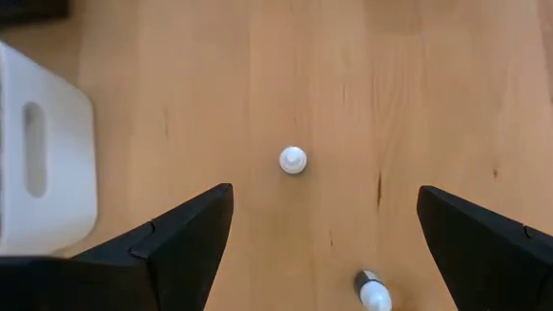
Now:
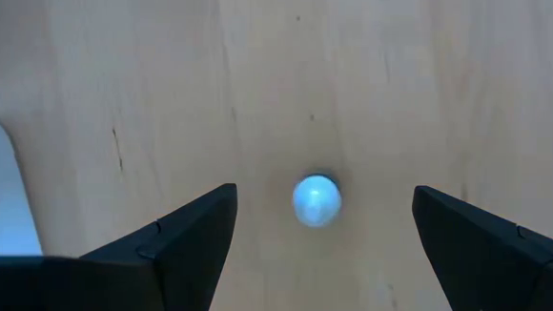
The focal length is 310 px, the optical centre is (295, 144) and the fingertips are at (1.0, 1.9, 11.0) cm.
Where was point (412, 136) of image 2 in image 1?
[353, 137]
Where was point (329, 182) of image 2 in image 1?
[302, 149]
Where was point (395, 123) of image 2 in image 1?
[344, 128]
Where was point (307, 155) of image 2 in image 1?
[289, 140]
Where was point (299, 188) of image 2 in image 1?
[285, 149]
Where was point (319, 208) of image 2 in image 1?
[296, 157]
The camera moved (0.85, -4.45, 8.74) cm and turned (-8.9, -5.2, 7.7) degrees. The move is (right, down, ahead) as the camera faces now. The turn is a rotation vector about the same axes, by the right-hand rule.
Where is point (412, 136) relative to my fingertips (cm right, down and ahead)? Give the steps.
Same point in image 1: (353, 137)
Lens distortion: small
Corrected for the turn = (353, 137) rotated by (8.9, 5.2, -7.7) degrees = (379, 78)
Disparity in y = 78 − 136 = -58 px
Pixels from centre = 78 − 144 = -66 px
Depth = (focal length × move down − pixels from centre × move ahead) ÷ disparity = (310 × (-4.45) − (-66) × 8.74) ÷ (-58) = (-1379.5 − (-576.84)) ÷ (-58) = -802.66 ÷ (-58) = 13.8 cm
Right of the camera = (x − centre x) × depth ÷ focal length = (412 − 295) × 13.8 ÷ 310 = 5.2 cm
Down from the camera = (y − centre y) × depth ÷ focal length = (136 − 144) × 13.8 ÷ 310 = -0.4 cm
Offset = (right, down, depth) − fingertips = (5.2, -0.4, 13.8) − (1.0, 1.9, 11.0) = (4.2, -2.3, 2.8) cm
Is that point where the fingertips would close? no
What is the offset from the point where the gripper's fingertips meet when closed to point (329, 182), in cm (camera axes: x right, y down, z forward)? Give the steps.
Same point in image 1: (302, 149)
Lens distortion: small
Corrected for the turn = (302, 149) rotated by (8.9, 5.2, -7.7) degrees = (328, 98)
Disparity in y = 98 − 182 = -84 px
Pixels from centre = 98 − 144 = -46 px
Depth = (focal length × move down − pixels from centre × move ahead) ÷ disparity = (310 × (-4.45) − (-46) × 8.74) ÷ (-84) = (-1379.5 − (-402.04)) ÷ (-84) = -977.46 ÷ (-84) = 11.6 cm
Right of the camera = (x − centre x) × depth ÷ focal length = (329 − 295) × 11.6 ÷ 310 = 1.3 cm
Down from the camera = (y − centre y) × depth ÷ focal length = (182 − 144) × 11.6 ÷ 310 = 1.4 cm
Offset = (right, down, depth) − fingertips = (1.3, 1.4, 11.6) − (1.0, 1.9, 11.0) = (0.3, -0.5, 0.6) cm
Is that point where the fingertips would close? maybe
